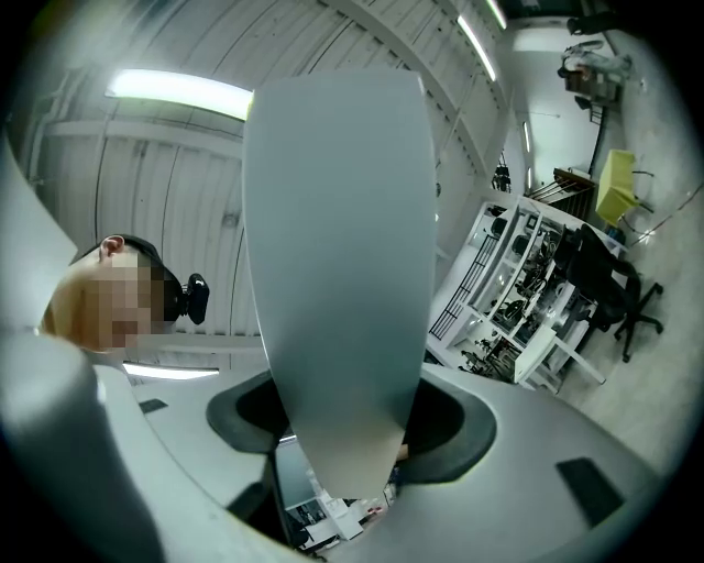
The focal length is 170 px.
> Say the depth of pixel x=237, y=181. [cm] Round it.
approx. 115 cm
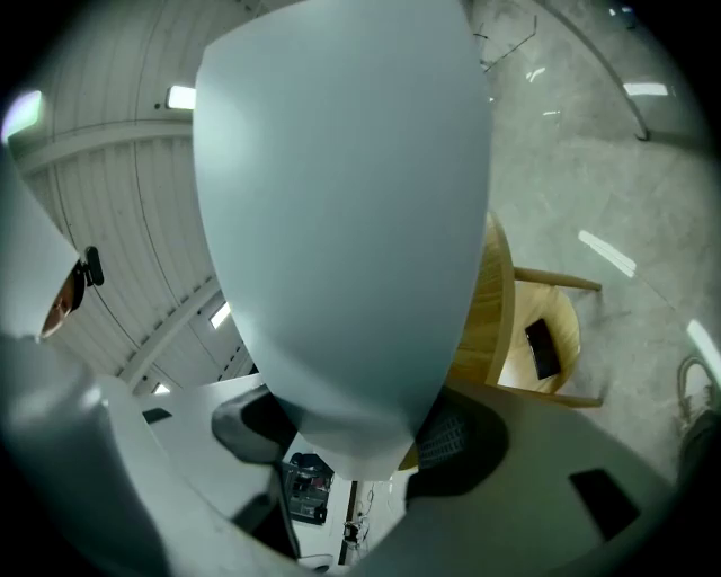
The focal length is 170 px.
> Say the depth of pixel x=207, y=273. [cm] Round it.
approx. 201 cm
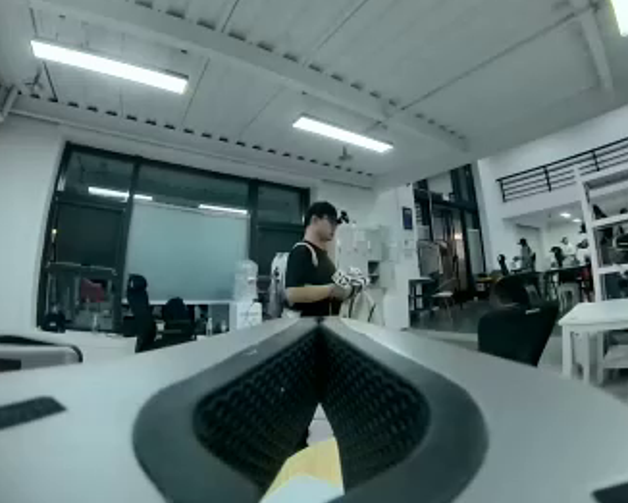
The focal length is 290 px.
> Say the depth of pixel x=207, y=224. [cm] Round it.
approx. 406 cm
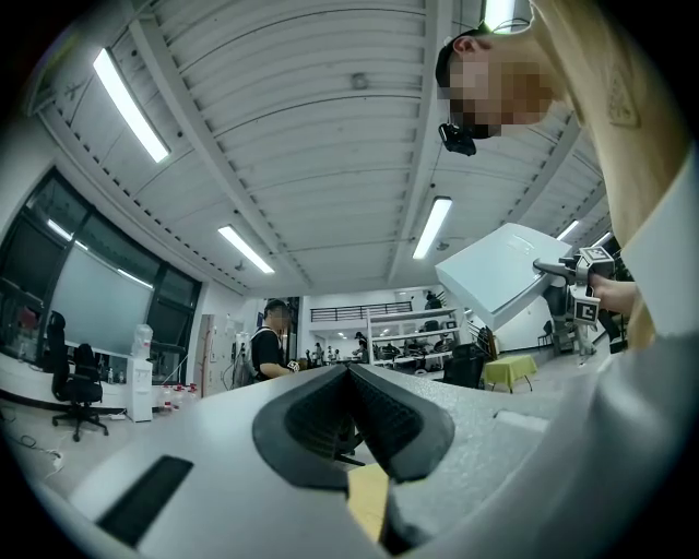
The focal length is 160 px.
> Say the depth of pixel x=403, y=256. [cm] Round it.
approx. 324 cm
